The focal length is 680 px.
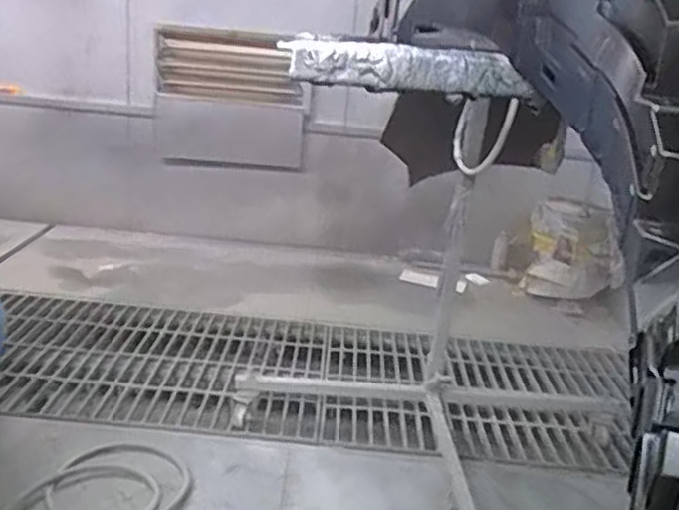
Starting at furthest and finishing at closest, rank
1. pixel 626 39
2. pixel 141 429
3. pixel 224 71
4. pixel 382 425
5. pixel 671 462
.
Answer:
1. pixel 224 71
2. pixel 382 425
3. pixel 141 429
4. pixel 626 39
5. pixel 671 462

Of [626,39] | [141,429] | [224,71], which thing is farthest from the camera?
[224,71]

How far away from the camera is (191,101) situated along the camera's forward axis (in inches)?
100.37

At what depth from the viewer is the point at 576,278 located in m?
2.44

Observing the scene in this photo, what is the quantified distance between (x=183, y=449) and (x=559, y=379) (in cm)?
111.4

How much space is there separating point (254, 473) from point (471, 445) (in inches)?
22.37

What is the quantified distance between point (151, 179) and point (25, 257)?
0.56 meters

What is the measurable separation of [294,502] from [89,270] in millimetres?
1298

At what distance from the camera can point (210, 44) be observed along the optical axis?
7.847 ft

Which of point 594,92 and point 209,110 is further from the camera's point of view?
point 209,110

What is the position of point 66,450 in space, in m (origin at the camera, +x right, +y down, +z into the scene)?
(-0.618, 0.442, 1.527)

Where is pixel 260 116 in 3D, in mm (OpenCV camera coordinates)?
(-298, -522, 2539)

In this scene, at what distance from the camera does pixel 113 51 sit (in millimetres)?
2502

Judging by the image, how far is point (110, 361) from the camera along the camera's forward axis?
191.0 cm

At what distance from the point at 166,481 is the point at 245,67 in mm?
1493

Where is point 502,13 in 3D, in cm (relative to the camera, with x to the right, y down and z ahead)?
(12.4, -18.4, 51.5)

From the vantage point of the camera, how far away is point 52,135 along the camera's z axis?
2615 mm

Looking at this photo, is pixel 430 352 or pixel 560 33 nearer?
pixel 560 33

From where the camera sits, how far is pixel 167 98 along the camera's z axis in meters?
2.51

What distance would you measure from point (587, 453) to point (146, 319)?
52.82 inches

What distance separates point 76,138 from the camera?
2.62 meters

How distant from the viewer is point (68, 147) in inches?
103.59

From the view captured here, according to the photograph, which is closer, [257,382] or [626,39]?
[626,39]
